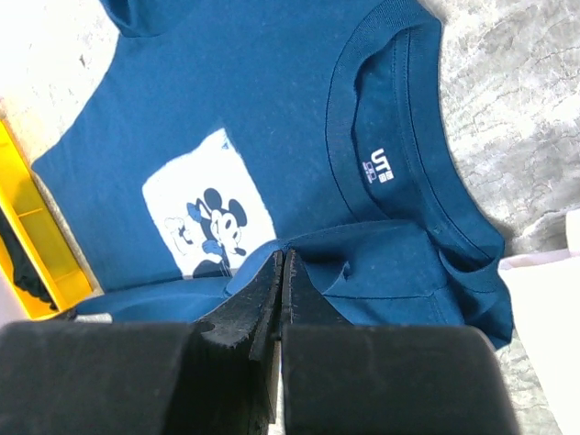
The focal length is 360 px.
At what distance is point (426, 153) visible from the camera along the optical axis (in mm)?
225

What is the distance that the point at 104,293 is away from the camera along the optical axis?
0.639 meters

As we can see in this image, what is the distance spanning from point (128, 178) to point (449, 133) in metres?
0.376

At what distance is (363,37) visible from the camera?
216mm

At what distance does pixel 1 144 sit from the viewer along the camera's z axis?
61.5cm

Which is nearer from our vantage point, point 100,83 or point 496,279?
point 496,279

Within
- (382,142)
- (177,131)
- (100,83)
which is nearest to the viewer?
(382,142)

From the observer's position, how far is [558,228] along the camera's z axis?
198 millimetres

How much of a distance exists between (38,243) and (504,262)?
27.14 inches

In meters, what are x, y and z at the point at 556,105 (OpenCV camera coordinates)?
(0.137, -0.058, 0.179)

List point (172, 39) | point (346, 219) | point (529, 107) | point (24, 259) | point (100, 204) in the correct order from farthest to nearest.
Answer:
point (24, 259), point (100, 204), point (172, 39), point (346, 219), point (529, 107)

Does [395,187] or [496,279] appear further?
[395,187]

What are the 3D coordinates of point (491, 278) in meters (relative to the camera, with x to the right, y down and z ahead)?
(0.121, 0.037, 0.213)

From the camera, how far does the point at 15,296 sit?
772mm

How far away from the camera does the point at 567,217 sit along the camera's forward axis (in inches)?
6.91

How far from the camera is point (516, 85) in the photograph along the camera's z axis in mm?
186

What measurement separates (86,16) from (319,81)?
29.5 centimetres

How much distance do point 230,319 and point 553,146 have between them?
19.6 centimetres

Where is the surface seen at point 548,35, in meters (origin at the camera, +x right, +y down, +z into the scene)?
(0.127, -0.089, 0.172)

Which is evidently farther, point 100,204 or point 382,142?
point 100,204

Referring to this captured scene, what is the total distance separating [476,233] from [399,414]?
0.222 m

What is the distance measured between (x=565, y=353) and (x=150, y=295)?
43.9 cm

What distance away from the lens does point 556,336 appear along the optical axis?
0.166 metres
